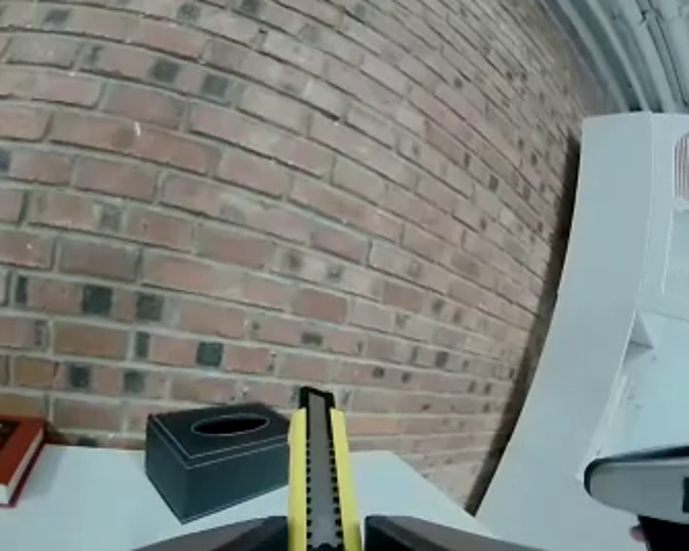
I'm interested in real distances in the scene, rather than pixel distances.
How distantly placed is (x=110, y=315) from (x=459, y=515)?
63.8cm

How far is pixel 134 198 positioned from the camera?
1.267ft

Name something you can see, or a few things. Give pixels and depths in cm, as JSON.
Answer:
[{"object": "black tissue box", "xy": [219, 453], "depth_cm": 28.7}]

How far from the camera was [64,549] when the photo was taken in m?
0.15

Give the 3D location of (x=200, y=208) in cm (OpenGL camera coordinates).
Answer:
(-20.4, 10.4, -43.5)

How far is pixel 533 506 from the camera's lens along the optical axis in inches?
27.10

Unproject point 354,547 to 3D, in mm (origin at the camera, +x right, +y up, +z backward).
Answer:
(5, -92, -79)

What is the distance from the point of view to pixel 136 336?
0.39 meters

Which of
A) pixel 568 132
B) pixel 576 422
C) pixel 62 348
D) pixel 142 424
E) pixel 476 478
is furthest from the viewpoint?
pixel 568 132

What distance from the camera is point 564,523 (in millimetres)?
599

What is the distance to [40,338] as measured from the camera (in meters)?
0.31

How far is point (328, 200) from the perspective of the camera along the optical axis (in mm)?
542

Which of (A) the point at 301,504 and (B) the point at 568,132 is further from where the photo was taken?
(B) the point at 568,132

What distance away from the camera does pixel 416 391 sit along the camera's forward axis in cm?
68.4

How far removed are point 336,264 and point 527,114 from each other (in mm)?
786

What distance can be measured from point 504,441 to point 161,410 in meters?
1.10

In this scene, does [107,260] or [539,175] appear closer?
[107,260]

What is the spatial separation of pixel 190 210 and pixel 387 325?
0.41m
